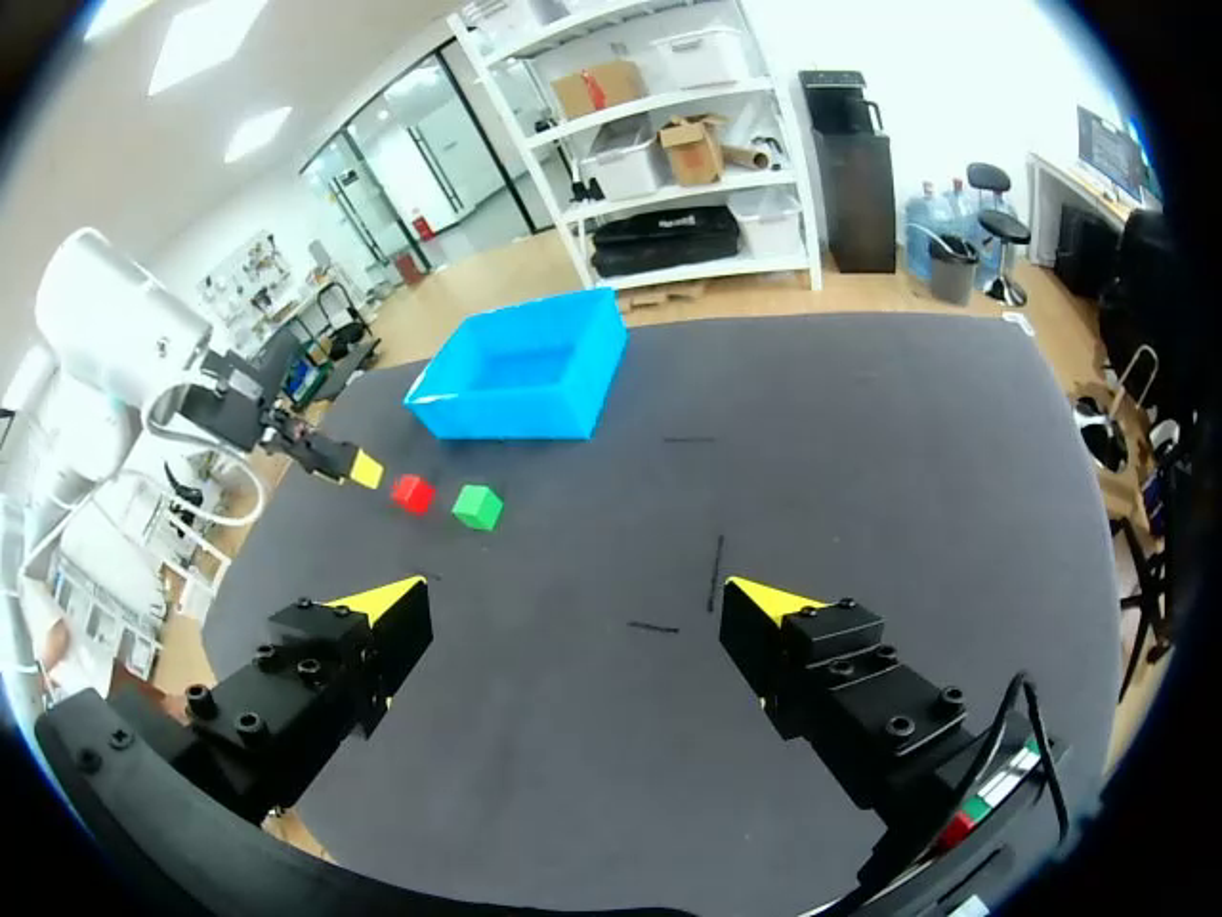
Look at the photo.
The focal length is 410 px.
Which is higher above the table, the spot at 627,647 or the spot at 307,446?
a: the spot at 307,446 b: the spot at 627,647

a

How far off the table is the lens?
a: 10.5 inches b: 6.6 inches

a

